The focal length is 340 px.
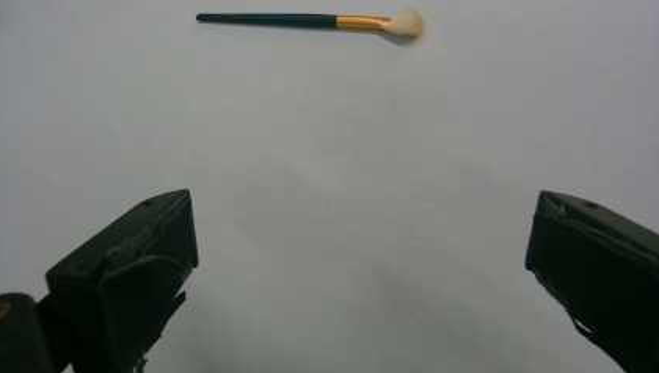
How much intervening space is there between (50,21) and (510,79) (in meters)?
0.357

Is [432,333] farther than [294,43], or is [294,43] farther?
[294,43]

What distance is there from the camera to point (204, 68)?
23.3cm

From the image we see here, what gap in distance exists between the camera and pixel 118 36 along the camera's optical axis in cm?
26.2

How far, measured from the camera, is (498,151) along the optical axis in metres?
0.176

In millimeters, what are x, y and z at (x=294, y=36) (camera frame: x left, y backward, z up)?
(24, -234, 103)

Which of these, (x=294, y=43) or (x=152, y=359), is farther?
(x=294, y=43)

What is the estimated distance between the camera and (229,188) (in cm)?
18.8

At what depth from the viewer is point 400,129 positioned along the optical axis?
0.190 meters

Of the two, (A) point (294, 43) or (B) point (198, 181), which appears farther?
(A) point (294, 43)

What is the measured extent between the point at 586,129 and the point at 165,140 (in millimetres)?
236

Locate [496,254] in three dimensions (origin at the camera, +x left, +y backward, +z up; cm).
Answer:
(-7.6, -15.5, -3.1)

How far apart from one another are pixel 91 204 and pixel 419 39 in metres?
0.223

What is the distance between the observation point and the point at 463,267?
154 millimetres

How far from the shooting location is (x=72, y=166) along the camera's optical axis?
21.0 centimetres

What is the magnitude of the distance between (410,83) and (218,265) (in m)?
0.148

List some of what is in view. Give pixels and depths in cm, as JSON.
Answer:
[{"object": "brush", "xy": [309, 21], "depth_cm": 23.3}]

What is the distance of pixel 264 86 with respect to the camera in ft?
0.714
